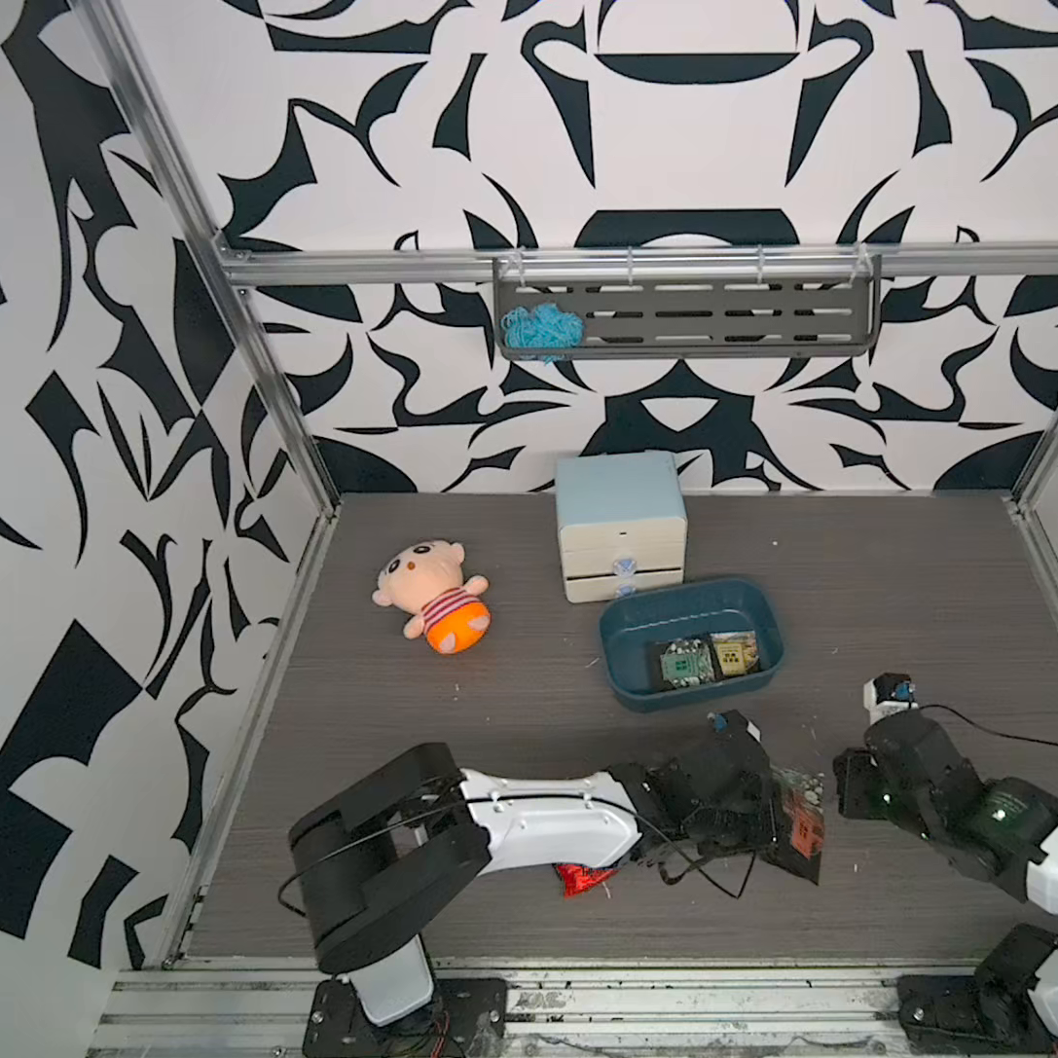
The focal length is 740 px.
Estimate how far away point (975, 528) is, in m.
1.225
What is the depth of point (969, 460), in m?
1.216
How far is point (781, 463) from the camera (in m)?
1.224
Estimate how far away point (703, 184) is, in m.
0.882
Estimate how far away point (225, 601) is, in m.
0.990
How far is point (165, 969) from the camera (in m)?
0.830
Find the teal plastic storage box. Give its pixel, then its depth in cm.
(706, 637), 104.2 cm
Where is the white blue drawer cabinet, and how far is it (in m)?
(623, 517), 0.986 m
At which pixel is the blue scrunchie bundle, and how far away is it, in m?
(548, 324), 0.925 m
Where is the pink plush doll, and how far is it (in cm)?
(428, 581), 102.0 cm
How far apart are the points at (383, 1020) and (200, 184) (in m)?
0.930
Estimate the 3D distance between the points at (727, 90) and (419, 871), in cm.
82.6
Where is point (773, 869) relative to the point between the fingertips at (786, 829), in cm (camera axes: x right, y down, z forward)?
-1.2, 5.3, 1.9
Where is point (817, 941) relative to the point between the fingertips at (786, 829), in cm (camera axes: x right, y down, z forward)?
2.8, 11.2, -2.7
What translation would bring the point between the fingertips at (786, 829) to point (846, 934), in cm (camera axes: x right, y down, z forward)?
6.2, 10.9, -1.9
